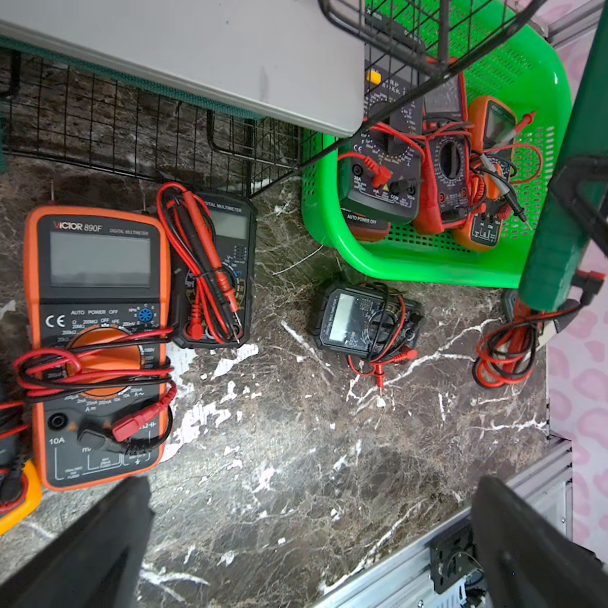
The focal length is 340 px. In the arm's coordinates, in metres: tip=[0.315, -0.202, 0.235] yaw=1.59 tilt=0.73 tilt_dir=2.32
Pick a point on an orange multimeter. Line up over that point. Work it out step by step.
Orange multimeter: at (94, 374)
Spot straight below the gripper: (171, 378)
Gap right in the picture: about -0.048 m
Gap up in the picture: about 0.010 m
Picture right, in the arm's axes = (cos(yaw), sin(yaw)) = (cos(1.59), sin(1.59)) = (-0.019, 1.000)
Picture up, in the arm's axes = (-sin(yaw), cos(yaw)) = (-1.000, -0.019)
Move = gap right * picture right + gap up * picture up = -0.048 * (-0.019, 1.000) + 0.010 * (-1.000, -0.019) = (-0.009, -0.048) m
New position = tip + move = (0.315, -0.202) + (-0.009, -0.048) = (0.306, -0.250) m
Length of the move = sqrt((-0.009)^2 + (-0.048)^2) = 0.049 m
Lined up before moving (within 0.02 m)? 0.049 >= 0.02, so no
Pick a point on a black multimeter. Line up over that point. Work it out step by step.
Black multimeter: at (232, 210)
Spot straight below the gripper: (171, 378)
Gap right in the picture: about 0.049 m
Gap up in the picture: about 0.121 m
Picture right, in the arm's axes = (cos(yaw), sin(yaw)) = (cos(1.59), sin(1.59)) = (-0.019, 1.000)
Picture up, in the arm's axes = (-sin(yaw), cos(yaw)) = (-1.000, -0.019)
Move = gap right * picture right + gap up * picture up = 0.049 * (-0.019, 1.000) + 0.121 * (-1.000, -0.019) = (-0.122, 0.047) m
New position = tip + move = (0.315, -0.202) + (-0.122, 0.047) = (0.193, -0.155) m
Length of the move = sqrt((-0.122)^2 + 0.047^2) = 0.131 m
Lined up before moving (within 0.02 m)? 0.131 >= 0.02, so no
